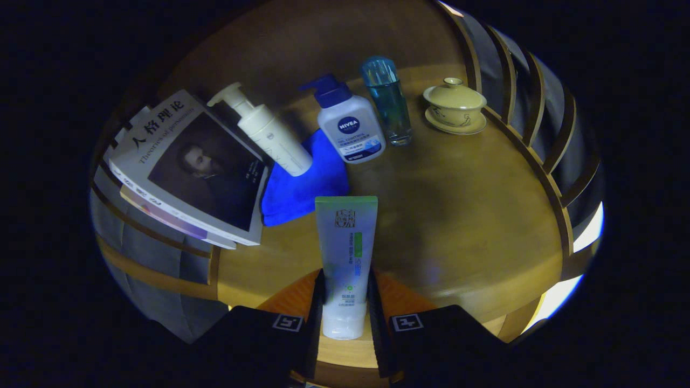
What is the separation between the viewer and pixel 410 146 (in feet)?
0.71

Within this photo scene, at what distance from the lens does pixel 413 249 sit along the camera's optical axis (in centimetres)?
15.8

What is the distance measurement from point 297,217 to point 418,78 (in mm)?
299

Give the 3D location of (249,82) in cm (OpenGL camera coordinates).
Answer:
(-15.5, 21.2, -17.9)

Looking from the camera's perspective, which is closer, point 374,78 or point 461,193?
point 374,78

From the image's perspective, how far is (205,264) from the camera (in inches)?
9.36

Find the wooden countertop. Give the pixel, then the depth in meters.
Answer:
(463,215), 0.151 meters

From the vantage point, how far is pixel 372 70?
118 mm

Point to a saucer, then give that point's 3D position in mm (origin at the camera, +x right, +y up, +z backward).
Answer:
(454,129), at (135, 105, -178)

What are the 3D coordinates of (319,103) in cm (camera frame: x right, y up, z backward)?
(-3.0, 11.4, -15.2)

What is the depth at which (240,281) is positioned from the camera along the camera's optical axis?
22.1cm

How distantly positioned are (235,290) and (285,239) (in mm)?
157

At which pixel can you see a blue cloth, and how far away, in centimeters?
(302, 188), 22.5 centimeters

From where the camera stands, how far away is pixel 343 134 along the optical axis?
185mm

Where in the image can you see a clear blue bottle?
(388,102)

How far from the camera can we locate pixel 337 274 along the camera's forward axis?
0.11 metres

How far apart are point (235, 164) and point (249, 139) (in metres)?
0.07

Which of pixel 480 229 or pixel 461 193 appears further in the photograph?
pixel 461 193

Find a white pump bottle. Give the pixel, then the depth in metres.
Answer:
(269, 134), 0.182 metres

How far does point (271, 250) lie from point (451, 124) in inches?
12.23

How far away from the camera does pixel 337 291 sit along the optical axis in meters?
0.11

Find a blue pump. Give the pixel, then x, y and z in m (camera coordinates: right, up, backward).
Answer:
(347, 126), at (-0.001, 0.092, -0.175)

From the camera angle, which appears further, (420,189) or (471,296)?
(420,189)
